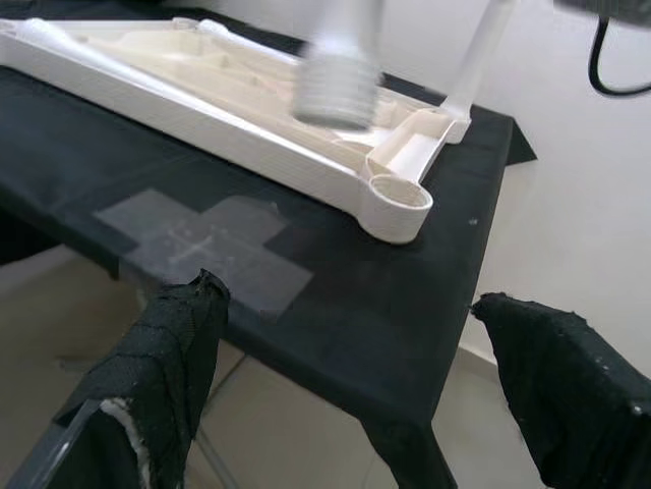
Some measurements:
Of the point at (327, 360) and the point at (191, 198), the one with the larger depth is the point at (191, 198).
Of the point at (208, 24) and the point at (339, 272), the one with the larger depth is the point at (208, 24).
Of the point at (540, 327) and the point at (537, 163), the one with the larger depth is the point at (537, 163).
